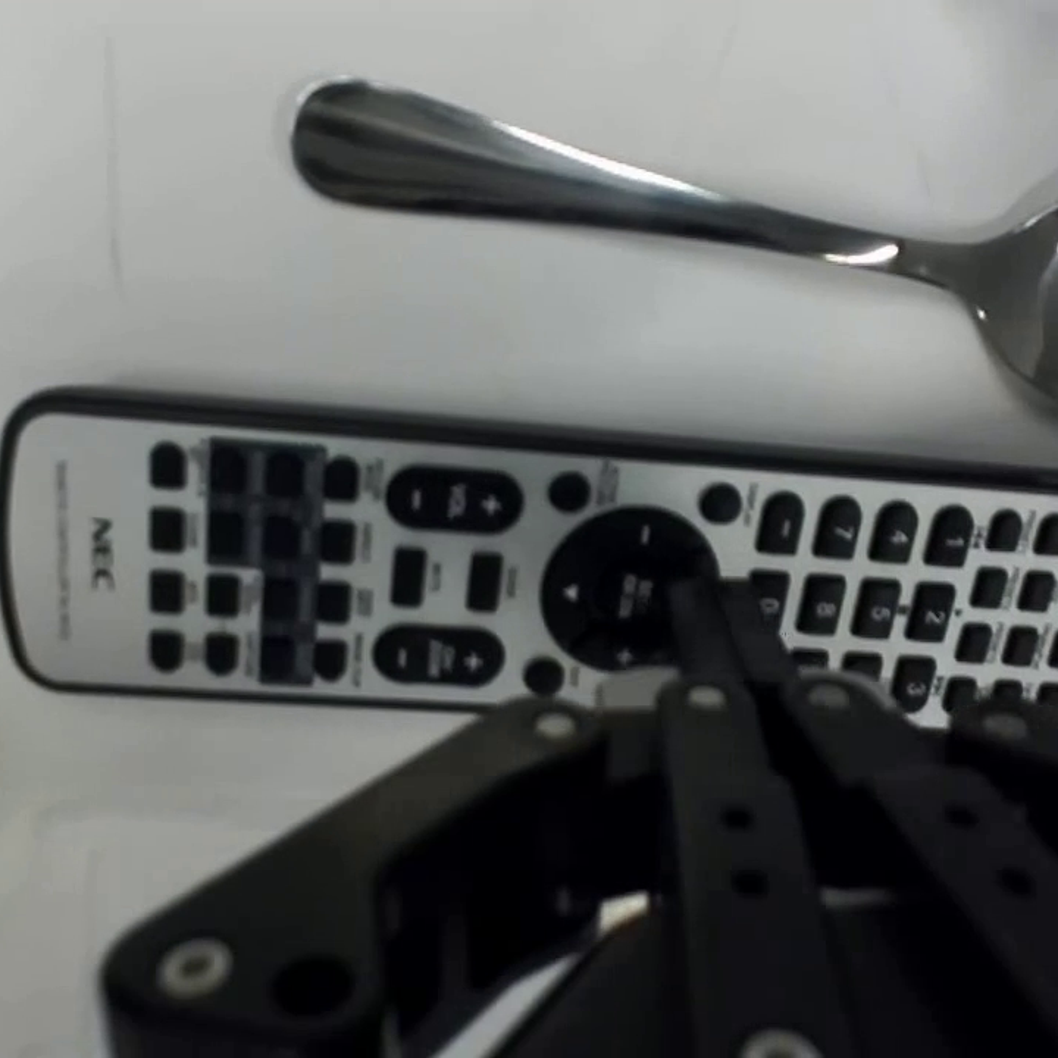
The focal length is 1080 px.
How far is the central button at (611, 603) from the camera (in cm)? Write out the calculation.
True size ≈ 3.0 cm
Edges: (580, 660), (664, 510)
Apparent size = √((664 − 580)² + (660 − 510)²) = 172 px
Depth = focal length × true size / apparent size = 1080 × 3.0 / 172 = 18.8 cm
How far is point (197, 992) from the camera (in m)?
0.08
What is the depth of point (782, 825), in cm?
9.7
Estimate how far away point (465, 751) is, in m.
0.12
